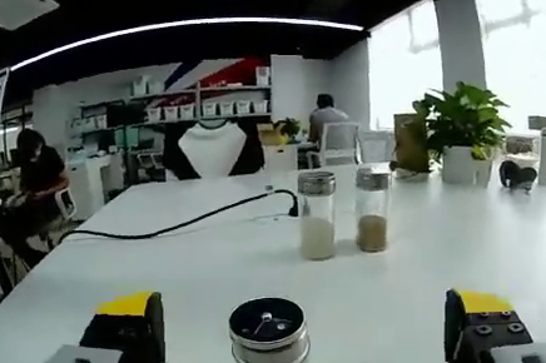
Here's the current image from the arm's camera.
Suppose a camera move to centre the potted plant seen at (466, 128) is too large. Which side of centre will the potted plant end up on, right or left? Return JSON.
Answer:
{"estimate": "left"}
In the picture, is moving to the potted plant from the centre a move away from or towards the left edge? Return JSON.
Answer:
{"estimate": "away from"}
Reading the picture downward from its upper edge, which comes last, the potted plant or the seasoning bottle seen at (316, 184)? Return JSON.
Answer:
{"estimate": "the seasoning bottle"}
